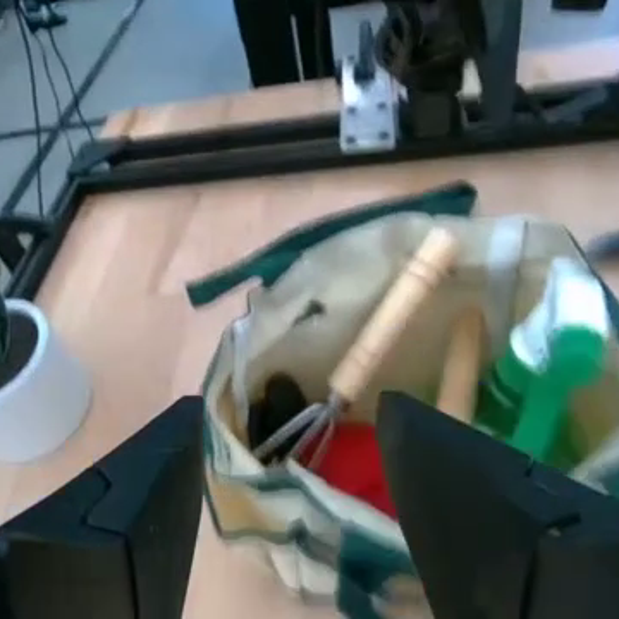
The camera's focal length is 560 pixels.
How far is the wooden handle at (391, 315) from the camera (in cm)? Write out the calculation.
True size: about 9.3 cm
Edge pixels: (336, 393), (449, 235)
Size in pixels = sqrt((449 - 336)^2 + (393 - 235)^2) = 194 px
Distance from the camera = focal length * true size / size in pixels = 560 * 9.3 / 194 = 26.8 cm
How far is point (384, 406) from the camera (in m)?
0.103
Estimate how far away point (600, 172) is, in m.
0.455
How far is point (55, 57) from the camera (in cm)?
314.6
